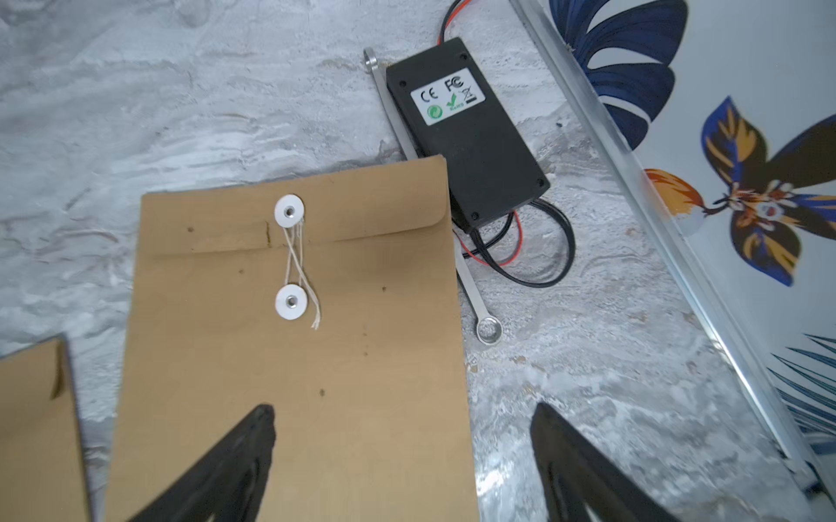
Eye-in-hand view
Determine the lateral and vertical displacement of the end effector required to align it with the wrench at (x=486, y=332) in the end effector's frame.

0.059 m right / 0.058 m down

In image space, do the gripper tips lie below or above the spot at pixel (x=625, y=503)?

above

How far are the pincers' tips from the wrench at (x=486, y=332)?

0.138 m

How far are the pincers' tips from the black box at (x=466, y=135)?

0.196 m

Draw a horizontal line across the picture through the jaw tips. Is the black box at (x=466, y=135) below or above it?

above

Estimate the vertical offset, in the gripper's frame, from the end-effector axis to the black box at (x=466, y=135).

0.065 m up

